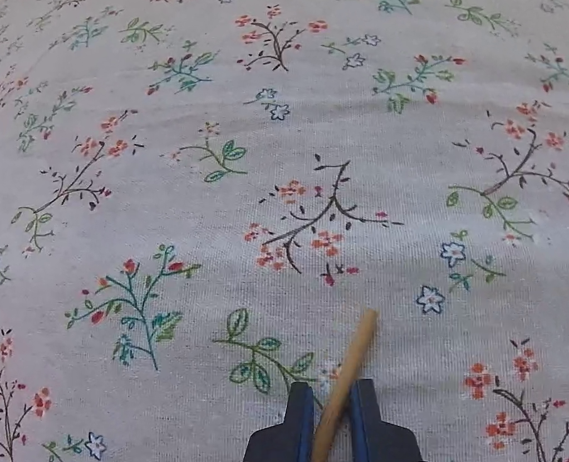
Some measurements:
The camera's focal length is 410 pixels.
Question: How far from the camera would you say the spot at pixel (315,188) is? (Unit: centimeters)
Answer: I'd estimate 15.2 cm.

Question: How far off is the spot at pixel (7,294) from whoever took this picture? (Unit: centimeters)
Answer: 15.0 cm, roughly.

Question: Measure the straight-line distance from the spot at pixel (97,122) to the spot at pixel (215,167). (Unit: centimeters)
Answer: That's roughly 7.7 cm.

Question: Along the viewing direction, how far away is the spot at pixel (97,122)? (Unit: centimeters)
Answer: Depth: 18.9 cm.

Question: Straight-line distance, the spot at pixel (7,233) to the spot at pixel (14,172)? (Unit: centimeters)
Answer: ~4.0 cm

